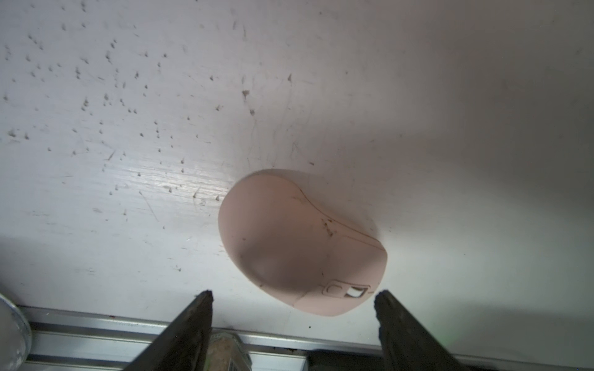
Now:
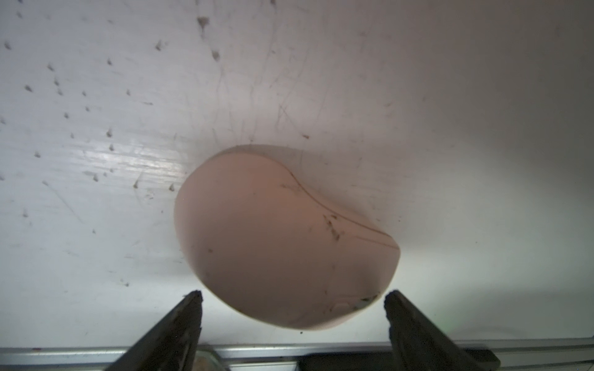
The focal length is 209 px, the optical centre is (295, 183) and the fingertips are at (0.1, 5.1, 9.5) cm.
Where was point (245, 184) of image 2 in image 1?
[268, 196]
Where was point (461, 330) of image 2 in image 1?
[462, 344]
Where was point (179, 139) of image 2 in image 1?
[225, 165]
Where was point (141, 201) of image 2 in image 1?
[197, 207]
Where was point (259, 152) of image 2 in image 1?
[278, 174]
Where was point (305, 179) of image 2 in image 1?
[311, 194]
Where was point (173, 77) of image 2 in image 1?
[224, 126]
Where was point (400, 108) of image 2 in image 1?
[382, 143]
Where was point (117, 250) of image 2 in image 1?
[176, 242]
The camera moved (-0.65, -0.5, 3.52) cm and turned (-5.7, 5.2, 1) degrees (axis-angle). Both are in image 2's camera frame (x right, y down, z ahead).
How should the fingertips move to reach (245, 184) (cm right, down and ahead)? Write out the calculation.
Same point in image 1: (268, 196)
Lens distortion: small
Corrected for the turn = (268, 196) rotated by (5.7, -5.2, -1) degrees = (249, 176)
Shift in y = 176 - 184 = -8 px, too small to triangulate
Depth by eye ≈ 8.8 cm
Right of the camera = (x - centre x) × depth / focal length = (245 - 295) × 8.8 / 209 = -2.1 cm
Down from the camera = (y - centre y) × depth / focal length = (184 - 183) × 8.8 / 209 = 0.0 cm
Offset = (right, down, depth) - fingertips = (-2.1, 0.0, 8.8) - (0.1, 5.1, 9.5) = (-2.2, -5.1, -0.7) cm
Between the fingers? no
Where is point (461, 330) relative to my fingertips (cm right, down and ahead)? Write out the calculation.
Same point in image 1: (462, 344)
Lens distortion: small
Corrected for the turn = (462, 344) rotated by (5.7, -5.2, -1) degrees = (426, 302)
Shift in x = 426 - 461 = -35 px
Pixels from centre = 426 - 295 = 131 px
Depth = (focal length × move right - pixels from centre × move ahead) / shift = (209 × (-0.65) - 131 × 3.52) / (-35) = (-135.85 - 461.12) / (-35) = -596.97 / (-35) = 17.1 cm
Right of the camera ≈ 13.7 cm
Down from the camera ≈ 11.3 cm
Offset = (right, down, depth) - fingertips = (13.7, 11.3, 17.1) - (0.1, 5.1, 9.5) = (13.6, 6.2, 7.6) cm
Between the fingers? no
